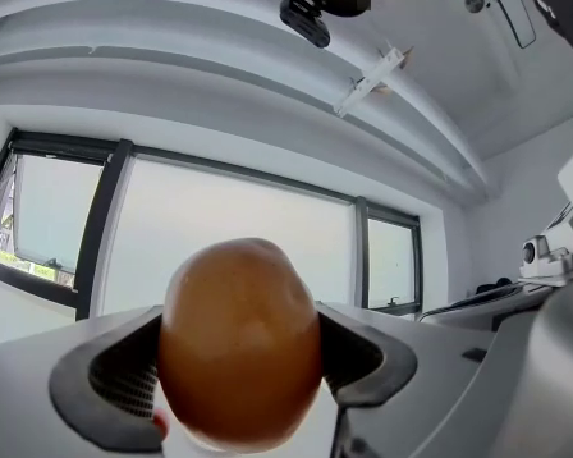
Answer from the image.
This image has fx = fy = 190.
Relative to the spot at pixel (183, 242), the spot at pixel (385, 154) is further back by 38.7 cm.
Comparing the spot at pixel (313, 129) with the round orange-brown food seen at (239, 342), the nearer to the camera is the round orange-brown food seen at (239, 342).
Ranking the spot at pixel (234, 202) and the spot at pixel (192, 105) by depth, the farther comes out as the spot at pixel (234, 202).
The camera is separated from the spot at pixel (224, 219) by 105.1 cm.
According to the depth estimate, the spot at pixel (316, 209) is 138.6 cm from the camera.
